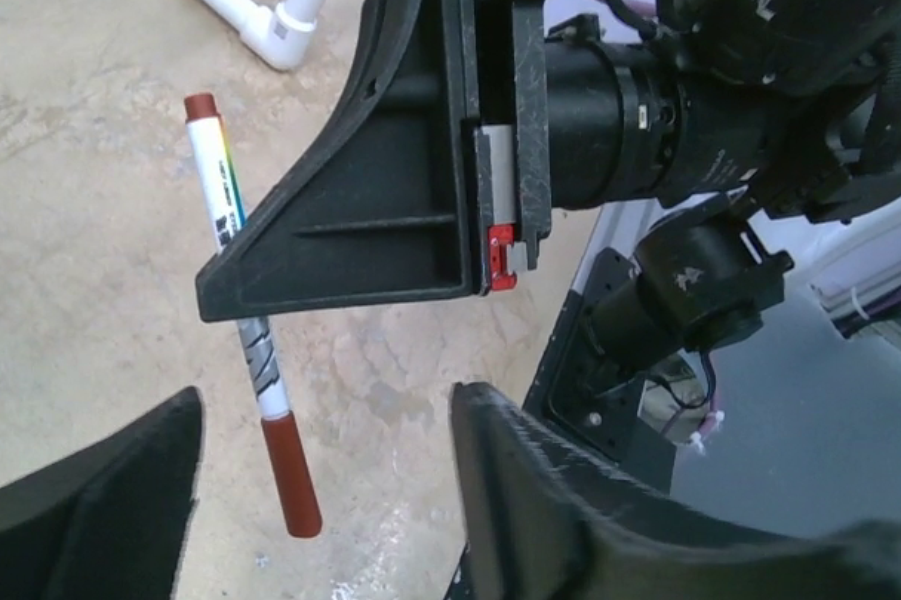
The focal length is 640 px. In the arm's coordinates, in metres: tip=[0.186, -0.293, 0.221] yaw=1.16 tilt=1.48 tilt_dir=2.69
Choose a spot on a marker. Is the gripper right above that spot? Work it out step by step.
Marker: pixel (295, 489)
Going straight down, the gripper lands at: (187, 573)
Offset right in the image ~ 0.010 m
Offset up in the image ~ -0.001 m
Image right, in the arm's axes = (cos(yaw), sin(yaw)) = (cos(1.16), sin(1.16)) = (0.399, 0.917)
Image up, in the arm's axes = (-sin(yaw), cos(yaw)) = (-0.917, 0.399)
Move = offset right * image right + offset up * image up = 0.010 * (0.399, 0.917) + (-0.001) * (-0.917, 0.399) = (0.005, 0.009) m
Goal = tip + move = (0.186, -0.293) + (0.005, 0.009) = (0.191, -0.284) m
Length of the move = sqrt(0.005**2 + 0.009**2) = 0.010 m
Lined up (within 0.02 m)? 0.010 < 0.02, so yes
